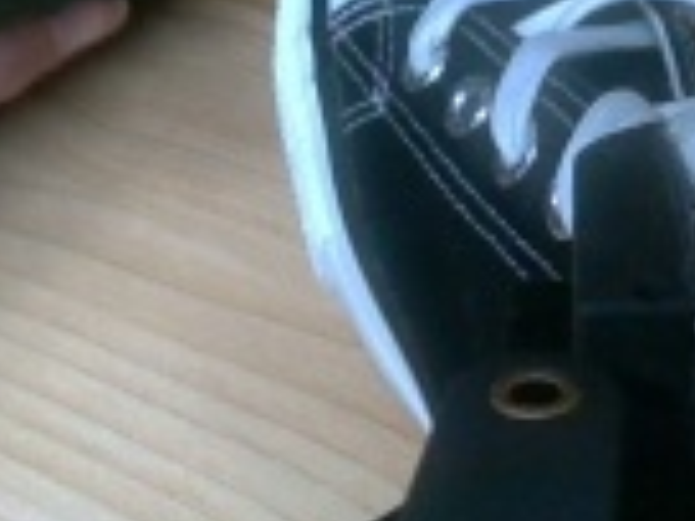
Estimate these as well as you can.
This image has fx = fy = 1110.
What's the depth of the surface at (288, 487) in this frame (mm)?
228

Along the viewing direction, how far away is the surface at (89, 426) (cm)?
24.2

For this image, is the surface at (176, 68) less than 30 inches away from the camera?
yes

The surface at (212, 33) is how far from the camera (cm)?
27.6

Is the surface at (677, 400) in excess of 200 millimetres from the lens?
no

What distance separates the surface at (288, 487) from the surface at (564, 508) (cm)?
16.8

